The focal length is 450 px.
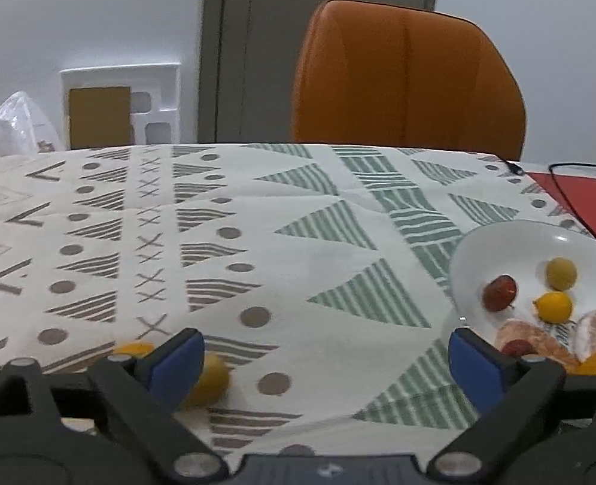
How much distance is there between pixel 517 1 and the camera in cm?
110.0

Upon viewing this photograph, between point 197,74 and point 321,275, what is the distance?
1461 mm

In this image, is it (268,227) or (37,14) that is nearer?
(268,227)

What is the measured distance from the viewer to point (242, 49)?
1544mm

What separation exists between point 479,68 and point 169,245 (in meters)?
0.712

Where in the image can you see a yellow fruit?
(211,380)

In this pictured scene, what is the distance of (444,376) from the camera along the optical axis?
0.822 ft

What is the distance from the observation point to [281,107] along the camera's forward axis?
67.16 inches

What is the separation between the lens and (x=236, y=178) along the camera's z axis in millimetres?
423

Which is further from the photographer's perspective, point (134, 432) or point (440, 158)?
point (440, 158)

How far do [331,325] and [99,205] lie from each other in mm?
231

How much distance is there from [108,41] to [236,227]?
1437 millimetres

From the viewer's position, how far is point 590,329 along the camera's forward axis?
0.830ft

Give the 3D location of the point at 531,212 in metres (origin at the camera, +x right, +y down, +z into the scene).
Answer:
(0.250, -0.031, 0.433)

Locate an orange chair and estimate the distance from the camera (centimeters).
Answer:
[404,81], 77.0 centimeters

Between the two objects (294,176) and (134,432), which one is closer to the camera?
(134,432)

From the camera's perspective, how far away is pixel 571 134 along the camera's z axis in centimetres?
98.8

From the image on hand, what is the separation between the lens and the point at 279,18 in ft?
4.930

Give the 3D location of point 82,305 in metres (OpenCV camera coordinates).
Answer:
(-0.140, 0.041, 0.264)
